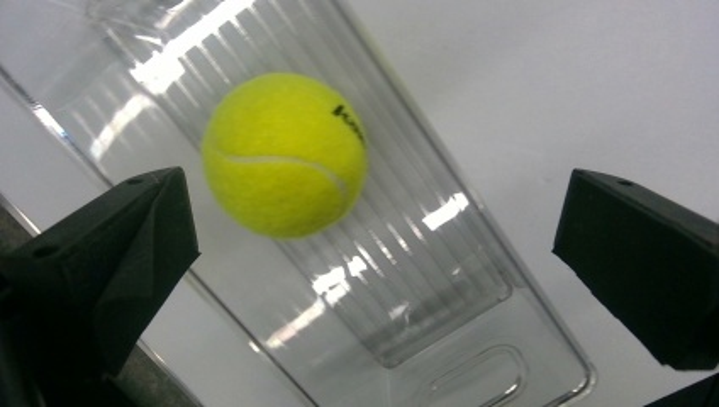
Ranking the surface at (353, 275) and the yellow tennis ball at (284, 155) by depth, the farther comes out as the surface at (353, 275).
The scene depth at the surface at (284, 17) is 175 millimetres.
Along the camera's viewing axis, the surface at (160, 94) is 184 millimetres out.
The range from the camera to the surface at (77, 60) is 180 millimetres.
The straight-line distance between the surface at (384, 287) and the yellow tennis ball at (284, 155) is 113 millimetres.
The surface at (384, 287) is at a depth of 212 millimetres.
